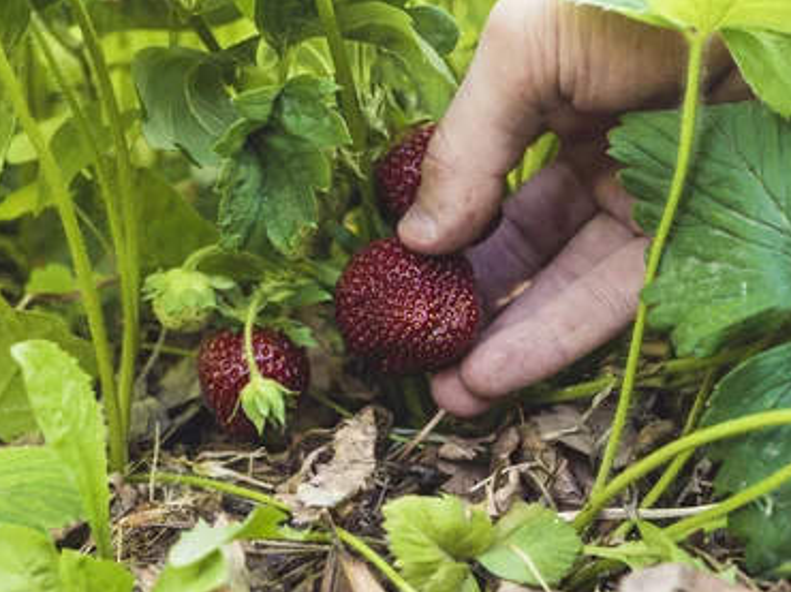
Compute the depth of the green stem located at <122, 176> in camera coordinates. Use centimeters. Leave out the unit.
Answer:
39.1
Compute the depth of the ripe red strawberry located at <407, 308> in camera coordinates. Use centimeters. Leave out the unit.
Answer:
37.8
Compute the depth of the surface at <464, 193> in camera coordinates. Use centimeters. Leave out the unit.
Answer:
37.7
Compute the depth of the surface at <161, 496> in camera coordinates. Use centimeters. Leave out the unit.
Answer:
39.4
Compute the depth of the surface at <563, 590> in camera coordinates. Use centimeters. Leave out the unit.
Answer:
34.5
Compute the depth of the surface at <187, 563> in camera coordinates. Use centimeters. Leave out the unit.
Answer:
30.8
